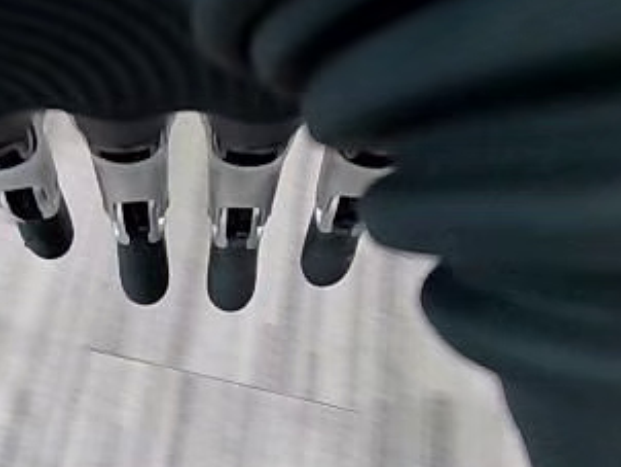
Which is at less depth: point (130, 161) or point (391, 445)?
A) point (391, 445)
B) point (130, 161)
B
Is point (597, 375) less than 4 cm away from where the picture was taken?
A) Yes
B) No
B
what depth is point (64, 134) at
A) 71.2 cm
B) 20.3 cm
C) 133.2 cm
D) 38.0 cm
A
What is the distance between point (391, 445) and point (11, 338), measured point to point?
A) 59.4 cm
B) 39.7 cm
B
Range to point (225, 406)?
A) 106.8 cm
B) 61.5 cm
B
